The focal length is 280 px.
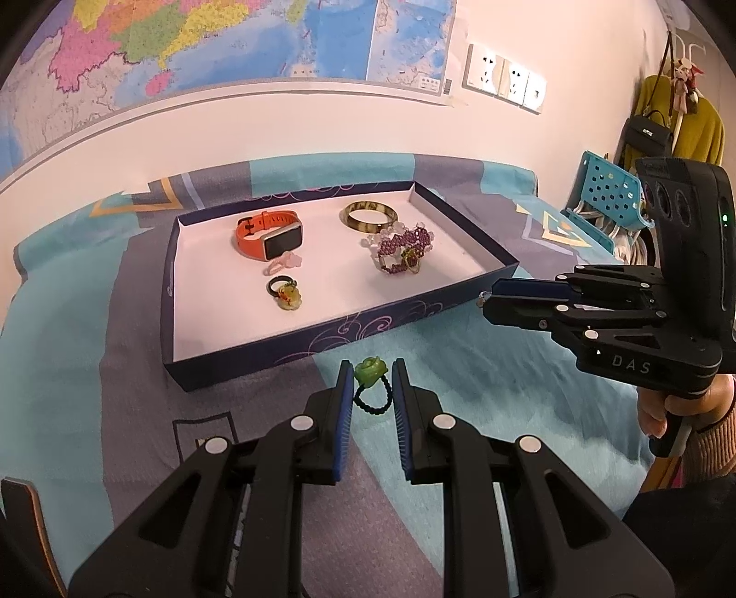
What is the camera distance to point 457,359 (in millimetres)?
196

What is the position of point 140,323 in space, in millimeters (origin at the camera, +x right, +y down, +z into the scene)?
(-185, 21, 171)

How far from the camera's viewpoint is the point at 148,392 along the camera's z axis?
0.448ft

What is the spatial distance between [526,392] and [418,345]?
92mm

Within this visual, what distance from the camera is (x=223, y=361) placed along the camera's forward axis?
0.470 feet

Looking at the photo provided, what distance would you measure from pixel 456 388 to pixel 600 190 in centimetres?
88.9

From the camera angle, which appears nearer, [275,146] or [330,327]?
[330,327]

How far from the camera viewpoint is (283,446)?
6.8 centimetres

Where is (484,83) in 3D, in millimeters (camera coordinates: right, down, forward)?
(202, -379, 367)

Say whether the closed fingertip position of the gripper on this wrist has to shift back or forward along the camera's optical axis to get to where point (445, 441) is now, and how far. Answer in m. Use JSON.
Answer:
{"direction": "back", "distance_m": 0.059}

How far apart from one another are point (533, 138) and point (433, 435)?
699 mm

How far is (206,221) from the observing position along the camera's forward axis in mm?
254

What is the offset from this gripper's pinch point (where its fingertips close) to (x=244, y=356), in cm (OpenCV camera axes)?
(-7.3, 0.0, 1.9)

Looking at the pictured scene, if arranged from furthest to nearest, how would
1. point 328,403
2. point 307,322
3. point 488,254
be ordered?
point 488,254
point 307,322
point 328,403

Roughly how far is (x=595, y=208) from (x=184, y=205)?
3.426 ft

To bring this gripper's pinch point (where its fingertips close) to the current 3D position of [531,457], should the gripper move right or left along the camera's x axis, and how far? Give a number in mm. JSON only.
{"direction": "right", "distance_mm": 44}

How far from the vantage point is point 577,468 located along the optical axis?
131 mm

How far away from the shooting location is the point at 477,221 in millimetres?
361

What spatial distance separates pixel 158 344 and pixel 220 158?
10.24 inches

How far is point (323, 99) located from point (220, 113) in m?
0.14

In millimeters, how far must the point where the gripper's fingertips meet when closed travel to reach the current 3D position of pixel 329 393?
36

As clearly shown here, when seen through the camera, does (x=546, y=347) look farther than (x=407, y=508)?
Yes

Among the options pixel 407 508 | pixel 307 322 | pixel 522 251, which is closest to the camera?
pixel 407 508

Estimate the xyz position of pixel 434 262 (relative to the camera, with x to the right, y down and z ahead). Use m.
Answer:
(0.064, -0.034, 0.276)

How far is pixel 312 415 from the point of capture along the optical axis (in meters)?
0.09

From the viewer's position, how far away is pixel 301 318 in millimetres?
202
